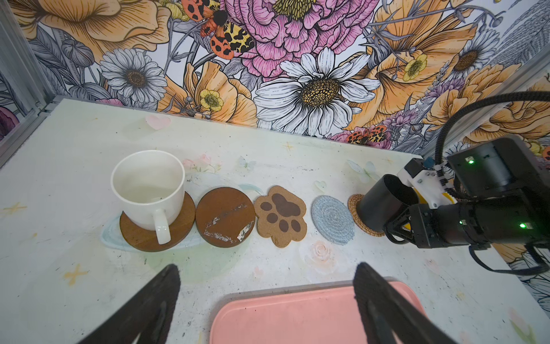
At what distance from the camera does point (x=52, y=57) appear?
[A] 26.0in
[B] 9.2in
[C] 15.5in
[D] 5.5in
C
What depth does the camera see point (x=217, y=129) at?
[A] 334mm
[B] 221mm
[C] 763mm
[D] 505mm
D
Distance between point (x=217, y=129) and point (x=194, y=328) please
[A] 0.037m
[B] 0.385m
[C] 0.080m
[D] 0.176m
B
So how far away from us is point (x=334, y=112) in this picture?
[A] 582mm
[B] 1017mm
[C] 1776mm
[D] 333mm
A
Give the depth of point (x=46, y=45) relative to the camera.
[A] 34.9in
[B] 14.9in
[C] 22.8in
B
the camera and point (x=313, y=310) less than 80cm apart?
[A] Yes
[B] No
A
